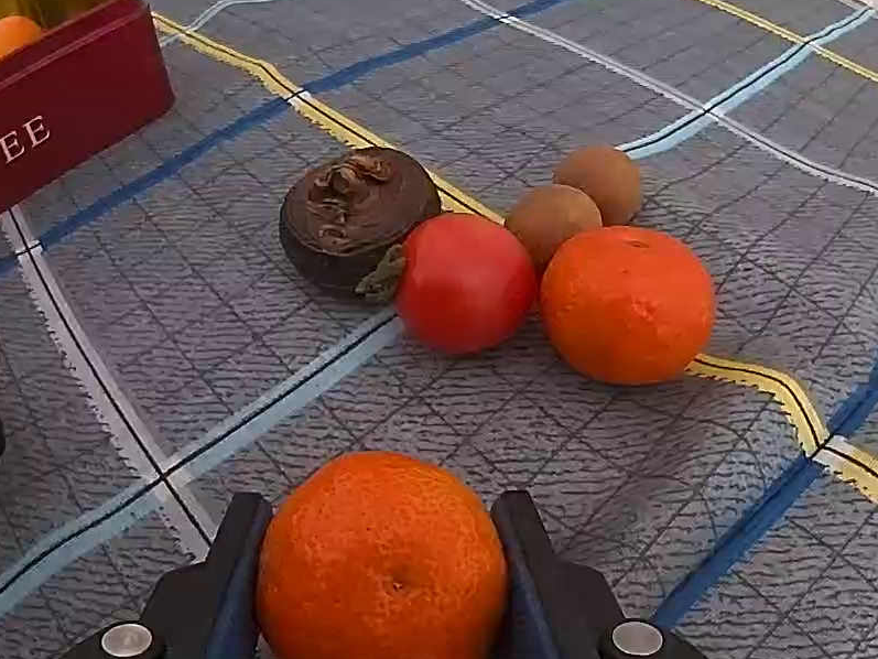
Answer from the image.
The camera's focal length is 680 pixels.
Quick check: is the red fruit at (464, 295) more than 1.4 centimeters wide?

yes

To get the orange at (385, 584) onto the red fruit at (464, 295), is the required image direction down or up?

up

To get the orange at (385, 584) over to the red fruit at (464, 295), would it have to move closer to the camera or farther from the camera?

farther

